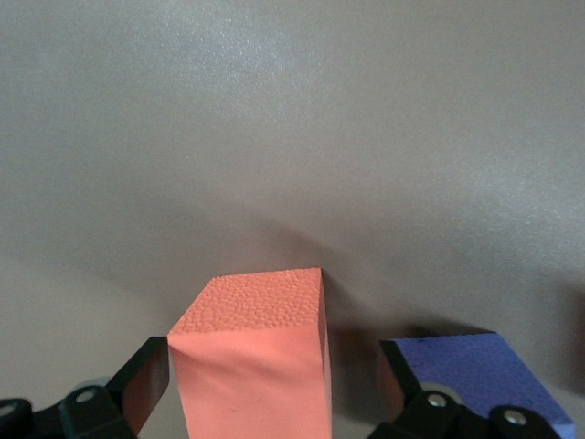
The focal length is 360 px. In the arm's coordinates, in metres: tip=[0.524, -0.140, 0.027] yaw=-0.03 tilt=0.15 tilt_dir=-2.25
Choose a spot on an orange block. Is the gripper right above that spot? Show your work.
Orange block: at (249, 345)
Where the gripper would land: (273, 357)
Error right in the picture ~ -0.005 m
Error up in the picture ~ 0.023 m
Picture right, in the arm's axes = (cos(yaw), sin(yaw)) = (cos(-0.03), sin(-0.03)) = (1.000, -0.030)
Picture up, in the arm's axes = (-sin(yaw), cos(yaw)) = (0.030, 1.000)
Move = error right * picture right + error up * picture up = -0.005 * (1.000, -0.030) + 0.023 * (0.030, 1.000) = (-0.004, 0.023) m
New position = tip + move = (0.524, -0.140) + (-0.004, 0.023) = (0.520, -0.117) m
Distance to move = sqrt((-0.004)**2 + 0.023**2) = 0.023 m
Lined up (within 0.02 m)? 0.023 >= 0.02, so no
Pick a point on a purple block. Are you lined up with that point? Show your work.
Purple block: at (478, 366)
Where the gripper would land: (273, 357)
Error right in the picture ~ 0.096 m
Error up in the picture ~ -0.007 m
Picture right, in the arm's axes = (cos(yaw), sin(yaw)) = (cos(-0.03), sin(-0.03)) = (1.000, -0.030)
Picture up, in the arm's axes = (-sin(yaw), cos(yaw)) = (0.030, 1.000)
Move = error right * picture right + error up * picture up = 0.096 * (1.000, -0.030) + (-0.007) * (0.030, 1.000) = (0.096, -0.010) m
New position = tip + move = (0.524, -0.140) + (0.096, -0.010) = (0.620, -0.150) m
Distance to move = sqrt(0.096**2 + (-0.010)**2) = 0.097 m
Lined up (within 0.02 m)? 0.097 >= 0.02, so no
